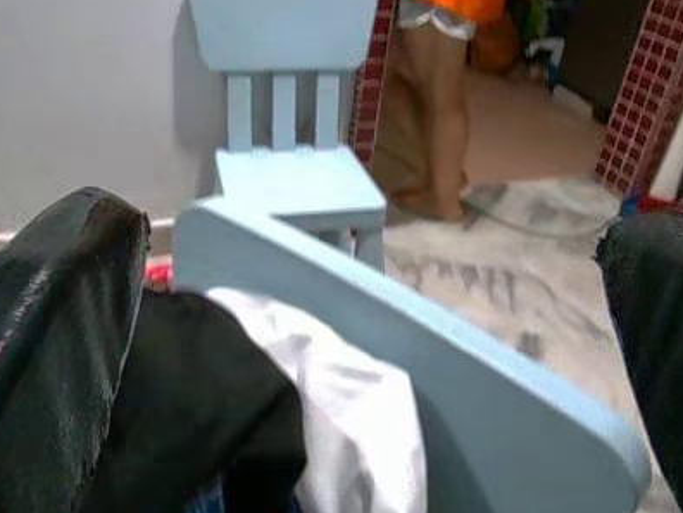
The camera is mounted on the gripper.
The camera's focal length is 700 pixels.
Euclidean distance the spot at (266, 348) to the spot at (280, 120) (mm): 1021
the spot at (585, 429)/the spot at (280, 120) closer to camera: spot at (585, 429)
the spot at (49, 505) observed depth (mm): 74
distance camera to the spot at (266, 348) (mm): 452
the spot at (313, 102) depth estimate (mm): 1436
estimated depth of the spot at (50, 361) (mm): 68
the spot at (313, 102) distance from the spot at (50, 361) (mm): 1408
